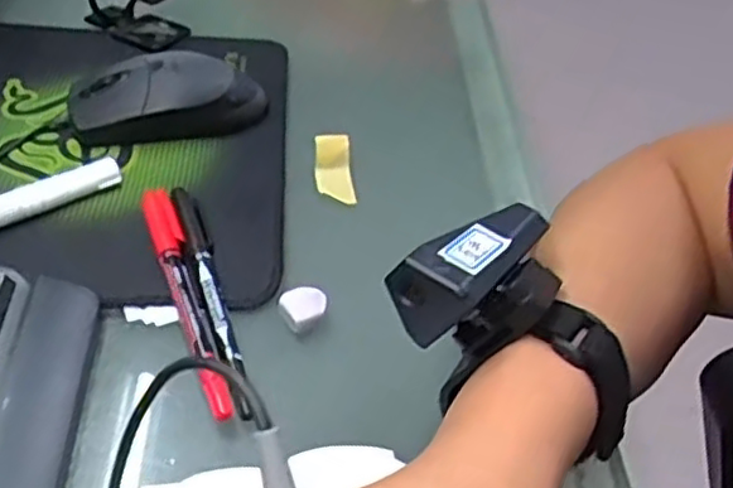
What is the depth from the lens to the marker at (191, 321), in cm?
36.5
